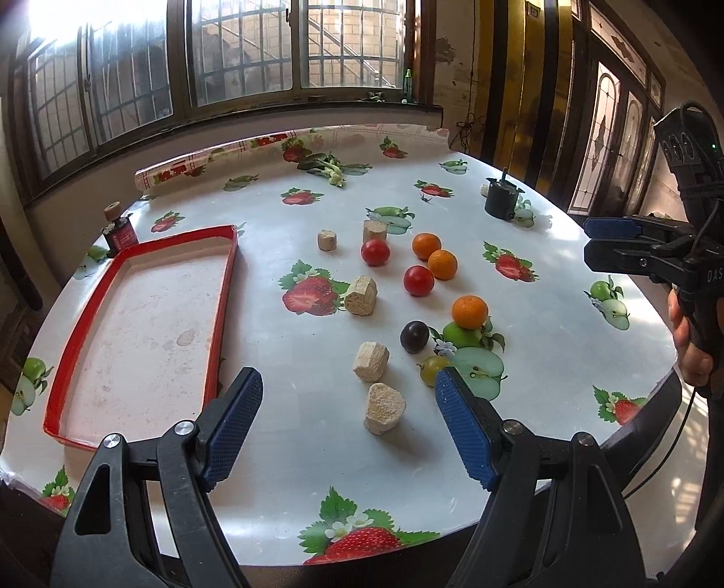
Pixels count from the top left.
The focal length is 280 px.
**Question:** Which half of the frame is the worse place to drop a tool that must not touch the part of the red-rimmed tray @ (139, 360), left or right?
**Answer:** left

**Question:** If the robot turned its wrist camera as little as possible so that the red-rimmed tray @ (139, 360) ended up dead centre, would it turn left or right?
**Answer:** left

